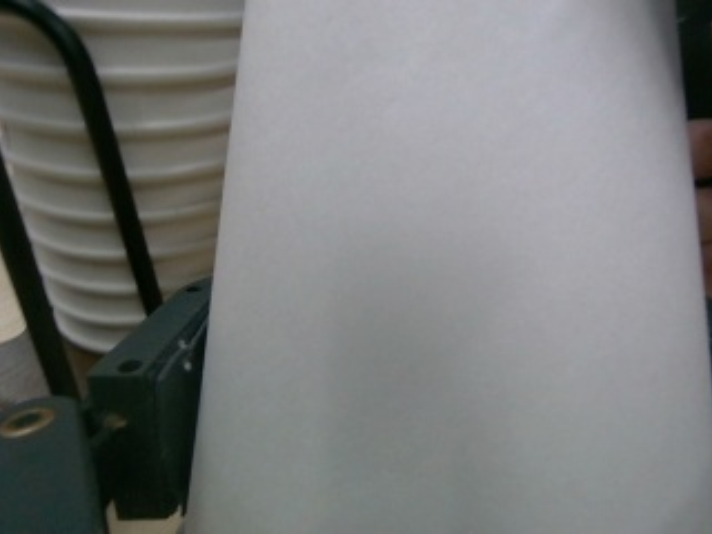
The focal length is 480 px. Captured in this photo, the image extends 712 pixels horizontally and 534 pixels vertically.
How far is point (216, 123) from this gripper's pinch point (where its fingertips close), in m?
0.088

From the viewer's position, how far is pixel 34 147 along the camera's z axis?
5.70 inches

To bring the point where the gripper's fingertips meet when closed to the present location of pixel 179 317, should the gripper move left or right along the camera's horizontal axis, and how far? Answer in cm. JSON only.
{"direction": "left", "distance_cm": 4.4}

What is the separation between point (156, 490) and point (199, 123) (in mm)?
111

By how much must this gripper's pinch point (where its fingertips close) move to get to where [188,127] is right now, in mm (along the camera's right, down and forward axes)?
(-66, -49, 34)

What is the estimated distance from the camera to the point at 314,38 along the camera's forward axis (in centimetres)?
6.4

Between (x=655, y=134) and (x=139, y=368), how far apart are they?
0.076m

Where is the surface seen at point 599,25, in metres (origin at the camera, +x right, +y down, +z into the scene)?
(0.031, -0.031, 0.060)

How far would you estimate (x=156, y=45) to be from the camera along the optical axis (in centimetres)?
13.3

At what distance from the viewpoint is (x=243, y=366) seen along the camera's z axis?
6.5cm

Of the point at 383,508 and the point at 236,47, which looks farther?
the point at 236,47

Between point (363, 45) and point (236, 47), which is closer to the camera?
point (363, 45)

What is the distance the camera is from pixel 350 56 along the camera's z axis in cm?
6.2

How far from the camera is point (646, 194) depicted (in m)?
0.060

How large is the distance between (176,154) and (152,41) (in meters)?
0.032

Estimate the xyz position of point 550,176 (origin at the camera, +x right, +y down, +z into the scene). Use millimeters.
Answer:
(24, -11, 57)

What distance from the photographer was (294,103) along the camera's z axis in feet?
0.213

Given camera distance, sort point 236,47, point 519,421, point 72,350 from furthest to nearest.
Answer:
point 72,350, point 236,47, point 519,421

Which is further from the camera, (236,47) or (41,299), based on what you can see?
(236,47)

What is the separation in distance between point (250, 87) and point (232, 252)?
0.95 inches

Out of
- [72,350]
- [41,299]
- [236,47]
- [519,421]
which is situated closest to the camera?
[519,421]

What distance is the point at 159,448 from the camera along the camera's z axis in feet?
0.217

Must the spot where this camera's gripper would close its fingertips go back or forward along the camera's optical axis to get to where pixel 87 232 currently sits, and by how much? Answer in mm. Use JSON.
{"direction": "forward", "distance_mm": 43}

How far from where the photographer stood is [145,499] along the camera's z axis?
0.227 feet

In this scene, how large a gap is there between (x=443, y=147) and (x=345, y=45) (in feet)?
0.061

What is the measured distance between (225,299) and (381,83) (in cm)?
3.6

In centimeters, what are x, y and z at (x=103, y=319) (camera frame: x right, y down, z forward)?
(-8.7, 1.8, 17.2)
